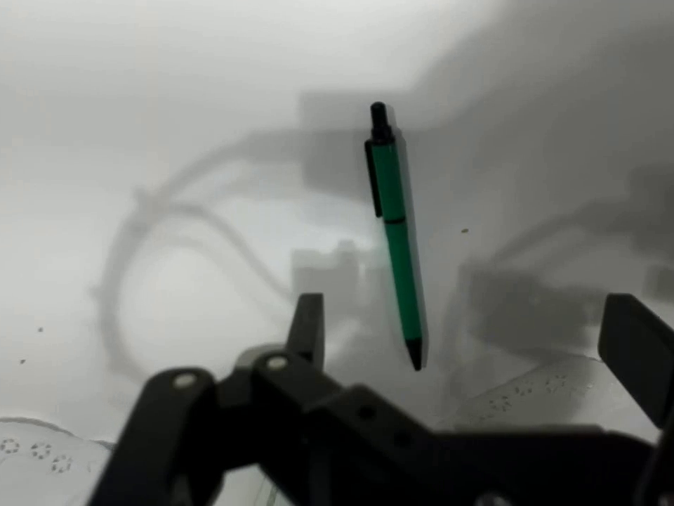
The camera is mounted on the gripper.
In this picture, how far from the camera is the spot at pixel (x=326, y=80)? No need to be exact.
roughly 230 mm
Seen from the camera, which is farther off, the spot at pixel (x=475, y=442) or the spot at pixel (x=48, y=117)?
the spot at pixel (x=48, y=117)
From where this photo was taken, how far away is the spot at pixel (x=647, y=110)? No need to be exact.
roughly 221 mm
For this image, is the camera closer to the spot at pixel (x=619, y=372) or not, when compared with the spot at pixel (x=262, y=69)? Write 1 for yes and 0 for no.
1
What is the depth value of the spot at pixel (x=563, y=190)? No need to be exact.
roughly 239 mm
